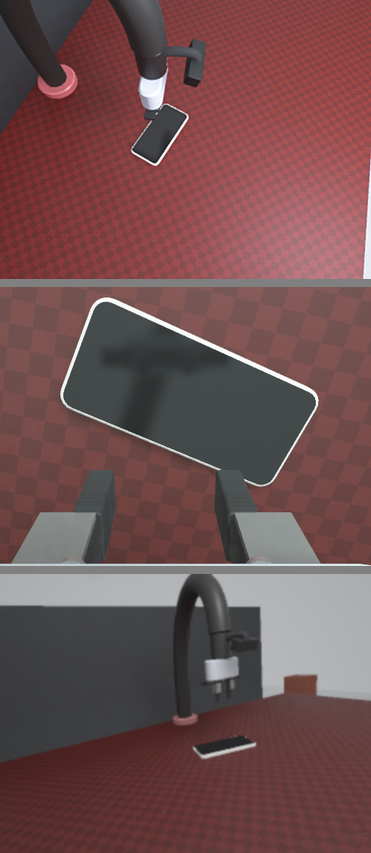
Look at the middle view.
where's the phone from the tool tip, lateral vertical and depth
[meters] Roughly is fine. right by 0.01, up by 0.00, forward by 0.11
